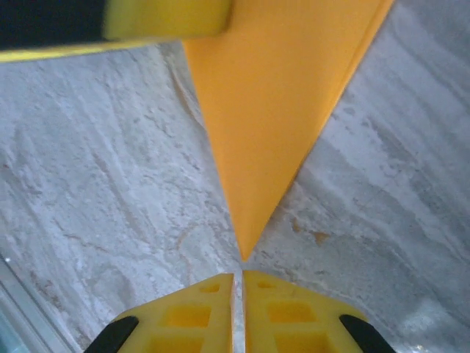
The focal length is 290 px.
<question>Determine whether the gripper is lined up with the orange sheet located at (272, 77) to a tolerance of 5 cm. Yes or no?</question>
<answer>no</answer>
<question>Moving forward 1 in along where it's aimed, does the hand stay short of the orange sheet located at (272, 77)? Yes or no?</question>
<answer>no</answer>
